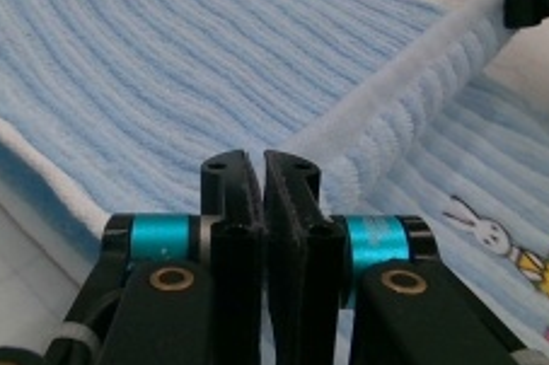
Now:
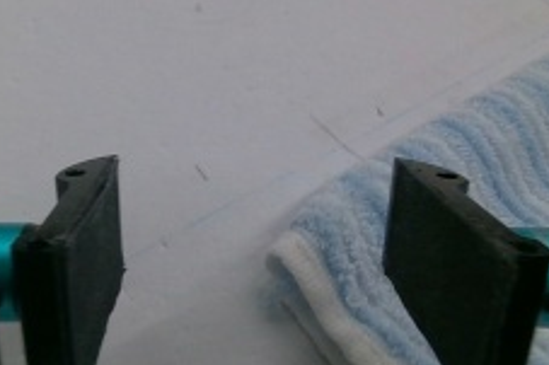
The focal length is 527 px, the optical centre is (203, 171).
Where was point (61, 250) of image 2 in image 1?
on the gripper
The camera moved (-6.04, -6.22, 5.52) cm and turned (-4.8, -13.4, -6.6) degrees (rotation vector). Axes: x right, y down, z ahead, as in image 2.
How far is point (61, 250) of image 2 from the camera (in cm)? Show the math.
In image 1: it moves with the camera, so can't triangulate
Depth by eye ≈ 6.7 cm
